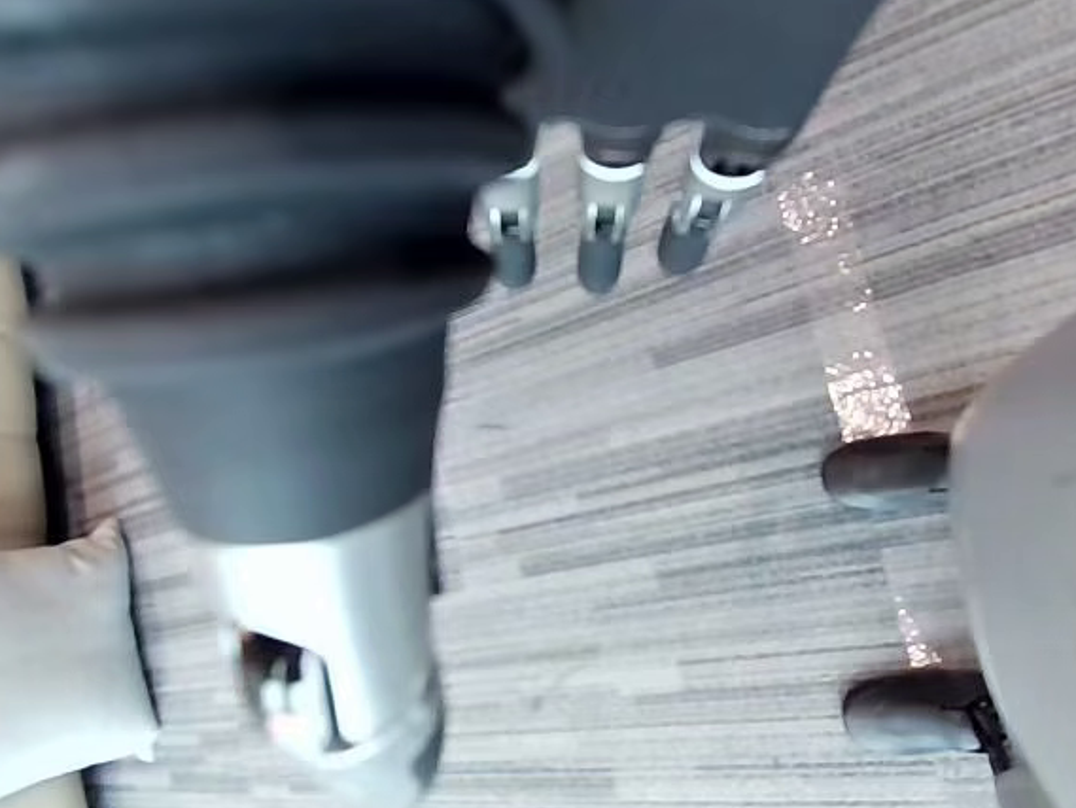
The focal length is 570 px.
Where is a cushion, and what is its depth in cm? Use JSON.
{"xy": [48, 699], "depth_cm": 83.2}
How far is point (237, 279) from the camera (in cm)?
7.5
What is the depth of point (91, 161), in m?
0.084
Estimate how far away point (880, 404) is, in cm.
53.0
